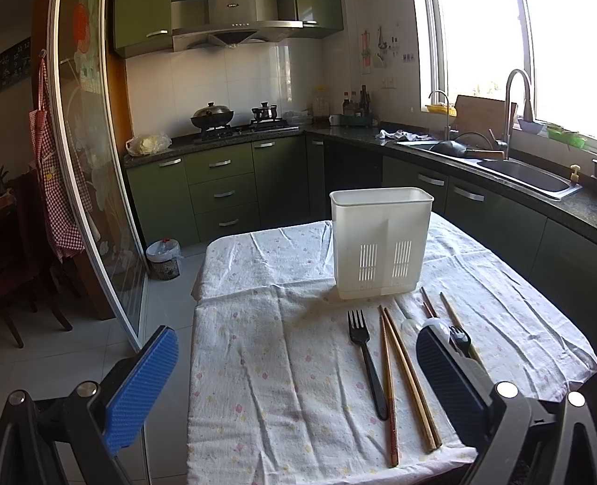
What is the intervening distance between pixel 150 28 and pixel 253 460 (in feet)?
7.36

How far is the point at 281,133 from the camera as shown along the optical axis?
1.90 metres

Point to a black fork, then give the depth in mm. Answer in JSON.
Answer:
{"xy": [365, 357], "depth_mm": 332}

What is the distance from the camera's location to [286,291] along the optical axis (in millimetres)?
466

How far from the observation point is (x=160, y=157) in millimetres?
1663

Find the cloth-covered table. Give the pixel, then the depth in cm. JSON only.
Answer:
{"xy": [271, 364], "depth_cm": 33.6}

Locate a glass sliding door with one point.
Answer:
[84,177]

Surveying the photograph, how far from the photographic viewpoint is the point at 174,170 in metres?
1.73

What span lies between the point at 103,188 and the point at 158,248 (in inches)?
26.55

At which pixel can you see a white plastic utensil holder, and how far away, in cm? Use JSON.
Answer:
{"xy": [381, 242], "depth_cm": 39.2}

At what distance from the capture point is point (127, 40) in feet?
4.38

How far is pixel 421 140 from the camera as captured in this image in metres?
1.30

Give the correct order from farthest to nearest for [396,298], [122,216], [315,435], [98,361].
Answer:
[122,216]
[98,361]
[396,298]
[315,435]

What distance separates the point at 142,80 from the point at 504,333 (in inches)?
100.67

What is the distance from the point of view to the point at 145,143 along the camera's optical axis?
1633 millimetres

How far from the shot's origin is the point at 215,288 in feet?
1.60

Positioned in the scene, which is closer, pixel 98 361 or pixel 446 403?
pixel 446 403

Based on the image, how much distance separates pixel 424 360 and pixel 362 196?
13.53 inches

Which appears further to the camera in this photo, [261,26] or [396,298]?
[261,26]

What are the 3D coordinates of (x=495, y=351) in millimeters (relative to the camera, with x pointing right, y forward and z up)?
(270, 307, -147)

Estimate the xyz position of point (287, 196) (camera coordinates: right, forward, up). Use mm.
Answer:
(-80, 2136, 344)
